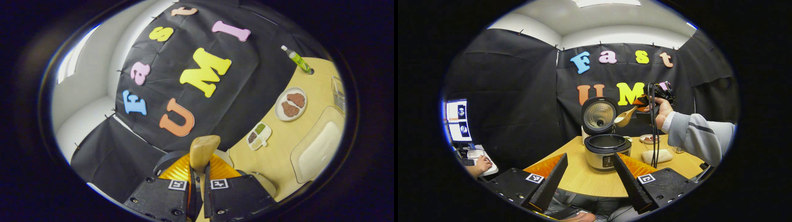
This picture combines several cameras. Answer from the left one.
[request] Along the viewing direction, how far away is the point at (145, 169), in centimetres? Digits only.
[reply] 82.8
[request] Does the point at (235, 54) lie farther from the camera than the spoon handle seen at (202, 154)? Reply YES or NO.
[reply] YES
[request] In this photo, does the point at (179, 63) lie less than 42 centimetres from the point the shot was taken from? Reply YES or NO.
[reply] NO
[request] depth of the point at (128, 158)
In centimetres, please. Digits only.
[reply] 81.6
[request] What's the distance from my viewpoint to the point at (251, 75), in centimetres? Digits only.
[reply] 59.9
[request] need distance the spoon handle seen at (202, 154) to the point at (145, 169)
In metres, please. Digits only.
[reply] 1.156
